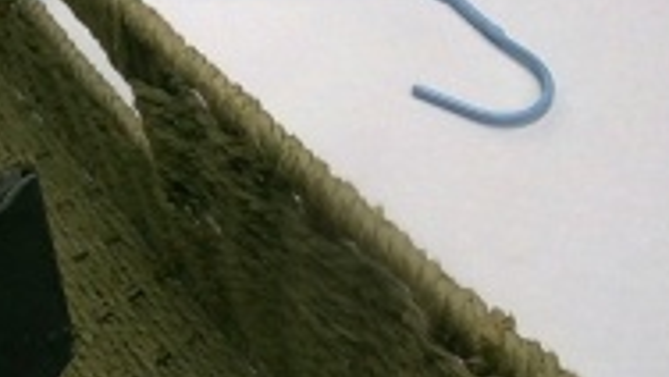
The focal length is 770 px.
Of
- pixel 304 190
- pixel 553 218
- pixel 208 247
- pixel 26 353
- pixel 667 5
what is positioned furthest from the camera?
pixel 667 5

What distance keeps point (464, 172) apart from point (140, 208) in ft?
0.395

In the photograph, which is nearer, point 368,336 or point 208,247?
point 368,336

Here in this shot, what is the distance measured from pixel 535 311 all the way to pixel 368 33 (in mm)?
152

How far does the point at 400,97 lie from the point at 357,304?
194 mm

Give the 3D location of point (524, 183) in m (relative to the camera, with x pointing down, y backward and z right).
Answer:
(-0.002, -0.289, 0.072)

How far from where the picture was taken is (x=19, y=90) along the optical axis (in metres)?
0.299

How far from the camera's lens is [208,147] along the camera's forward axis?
0.151 metres

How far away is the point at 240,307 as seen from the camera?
0.653 ft

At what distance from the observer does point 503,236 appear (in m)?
0.270

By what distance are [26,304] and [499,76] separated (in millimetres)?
275

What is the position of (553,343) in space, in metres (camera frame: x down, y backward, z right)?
(0.050, -0.241, 0.071)

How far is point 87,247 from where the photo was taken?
252 mm

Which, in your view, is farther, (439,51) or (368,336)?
(439,51)

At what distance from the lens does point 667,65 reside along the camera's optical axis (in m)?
0.344

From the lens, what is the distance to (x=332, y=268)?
0.133m

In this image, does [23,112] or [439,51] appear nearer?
[23,112]

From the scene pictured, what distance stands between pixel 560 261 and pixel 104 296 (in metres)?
0.152

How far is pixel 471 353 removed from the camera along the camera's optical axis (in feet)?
0.354

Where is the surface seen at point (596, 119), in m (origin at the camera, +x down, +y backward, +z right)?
(-0.029, -0.317, 0.109)

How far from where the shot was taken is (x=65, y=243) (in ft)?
0.833

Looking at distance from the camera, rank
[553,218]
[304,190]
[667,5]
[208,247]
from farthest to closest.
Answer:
1. [667,5]
2. [553,218]
3. [208,247]
4. [304,190]

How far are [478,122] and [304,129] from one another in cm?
7.0
